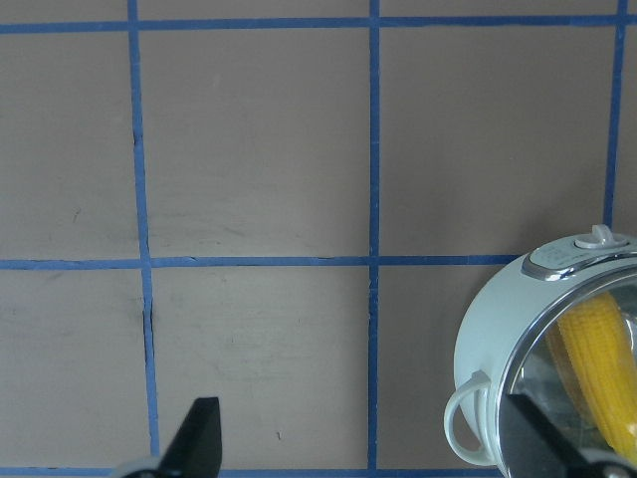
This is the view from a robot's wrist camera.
<question>L/R offset to the corn at (593, 333) from the tips?</question>
<answer>Right 21.9 cm.</answer>
<question>How far is the corn at (593, 333) from me, looking through this camera?</question>
<answer>About 39.1 cm.</answer>
